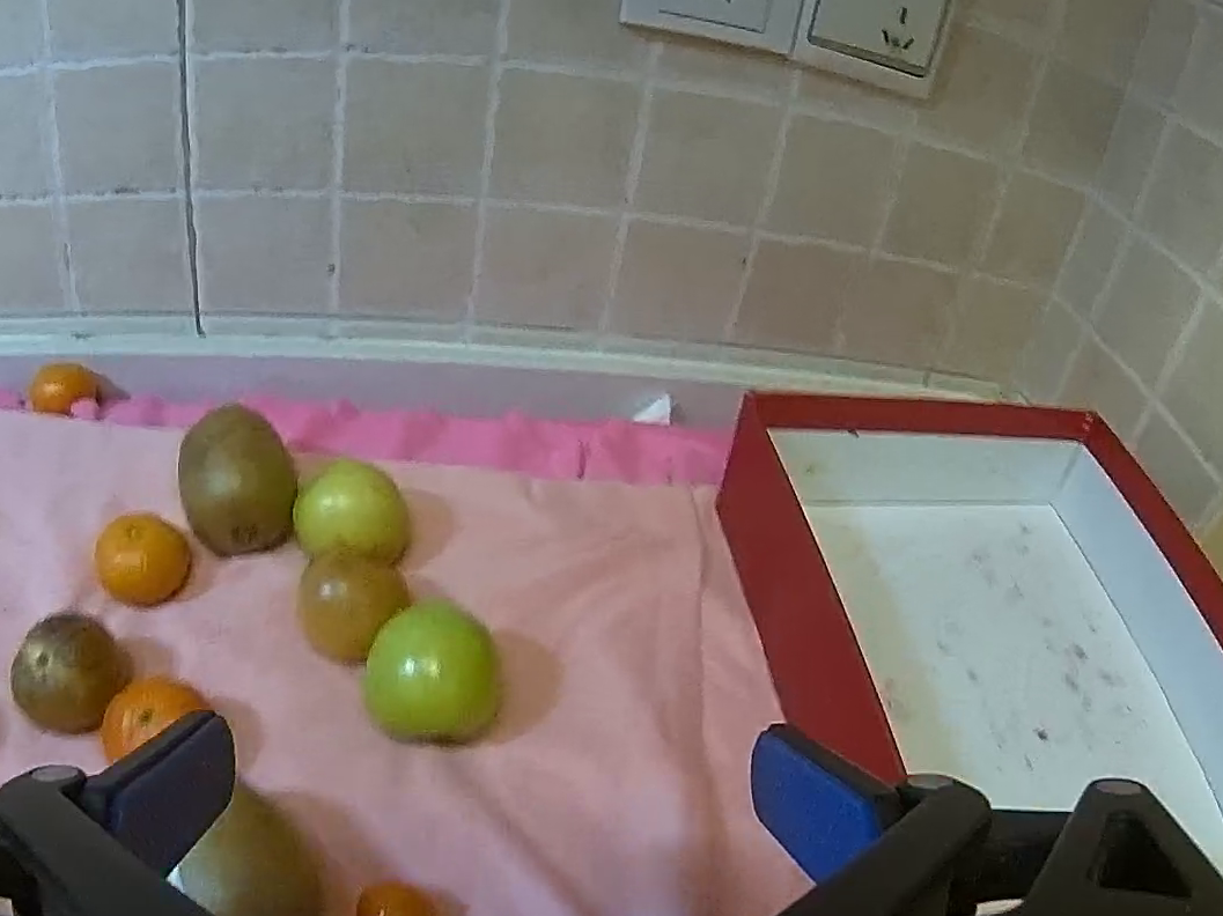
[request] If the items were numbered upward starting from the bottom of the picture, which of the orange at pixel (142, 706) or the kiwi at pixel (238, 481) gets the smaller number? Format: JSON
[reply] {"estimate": "the orange"}
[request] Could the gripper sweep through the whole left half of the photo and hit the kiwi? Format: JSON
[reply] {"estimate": "yes"}
